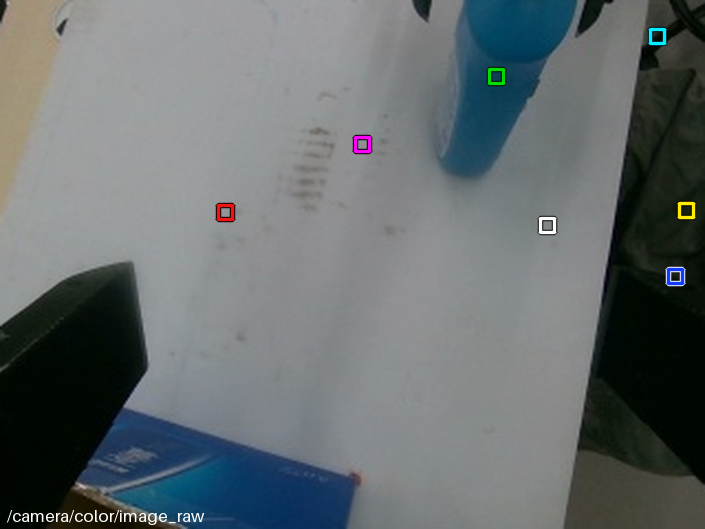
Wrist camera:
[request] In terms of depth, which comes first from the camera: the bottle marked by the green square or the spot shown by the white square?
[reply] the bottle marked by the green square
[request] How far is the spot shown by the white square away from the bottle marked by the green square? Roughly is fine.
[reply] around 6 inches
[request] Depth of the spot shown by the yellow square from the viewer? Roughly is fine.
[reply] around 18 inches
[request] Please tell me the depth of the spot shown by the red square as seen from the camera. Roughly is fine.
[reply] around 15 inches
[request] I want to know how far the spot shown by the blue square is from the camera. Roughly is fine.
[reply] around 19 inches
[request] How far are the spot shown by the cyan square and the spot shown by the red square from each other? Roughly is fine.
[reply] around 44 inches
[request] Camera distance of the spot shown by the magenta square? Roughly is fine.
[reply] around 16 inches
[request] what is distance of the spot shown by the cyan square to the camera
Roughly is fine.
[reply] around 42 inches
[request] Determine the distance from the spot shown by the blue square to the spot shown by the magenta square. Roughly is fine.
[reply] around 13 inches
